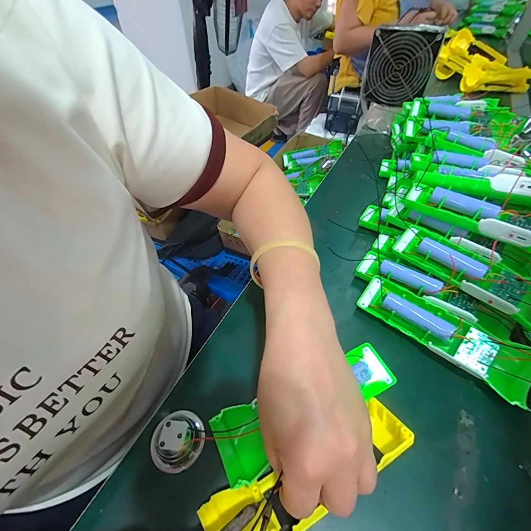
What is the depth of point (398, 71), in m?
0.523
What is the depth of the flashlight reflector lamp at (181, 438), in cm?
22.6
